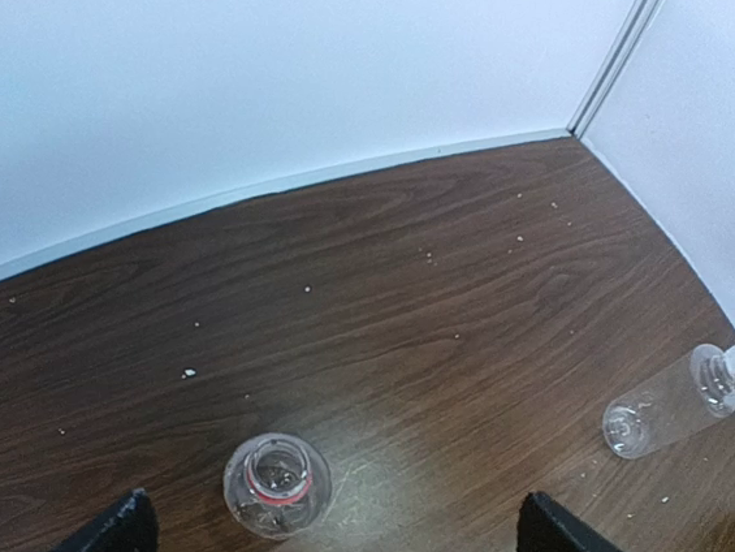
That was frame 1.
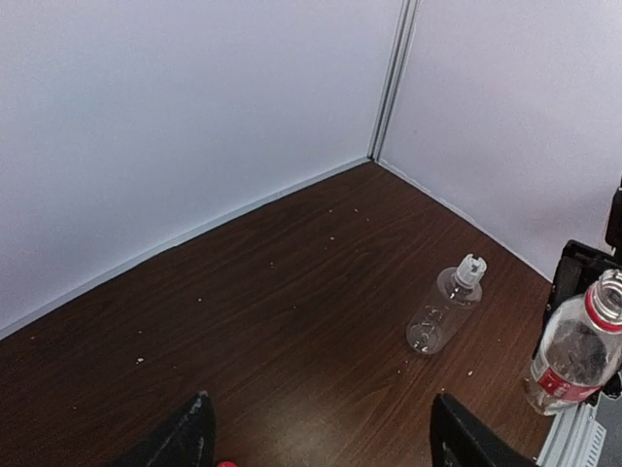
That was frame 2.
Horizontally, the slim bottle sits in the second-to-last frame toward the right.
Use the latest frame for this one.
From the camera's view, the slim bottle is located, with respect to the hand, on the right.
